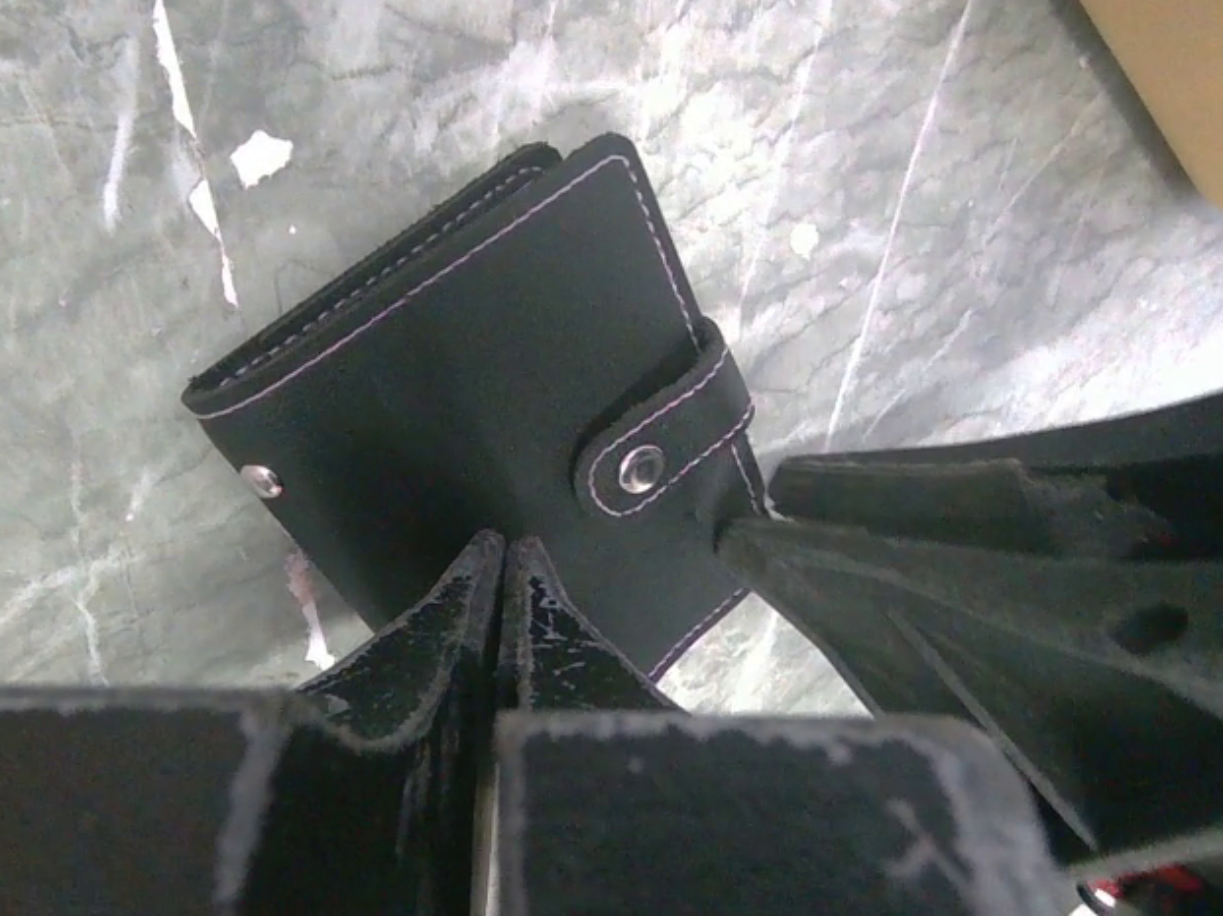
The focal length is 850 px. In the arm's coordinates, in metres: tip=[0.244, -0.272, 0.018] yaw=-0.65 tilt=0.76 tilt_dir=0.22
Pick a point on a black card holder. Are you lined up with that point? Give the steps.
Black card holder: at (494, 386)
Going straight down, the gripper lands at: (472, 521)
Gap right in the picture: about -0.004 m
Gap up in the picture: about 0.030 m
Picture right, in the arm's axes = (cos(yaw), sin(yaw)) = (cos(-0.65), sin(-0.65)) = (0.796, -0.605)
Picture up, in the arm's axes = (-sin(yaw), cos(yaw)) = (0.605, 0.796)
Move = gap right * picture right + gap up * picture up = -0.004 * (0.796, -0.605) + 0.030 * (0.605, 0.796) = (0.015, 0.026) m
New position = tip + move = (0.244, -0.272) + (0.015, 0.026) = (0.259, -0.246) m
Length of the move = sqrt(0.015^2 + 0.026^2) = 0.030 m
Lined up (within 0.02 m)? 0.030 >= 0.02, so no
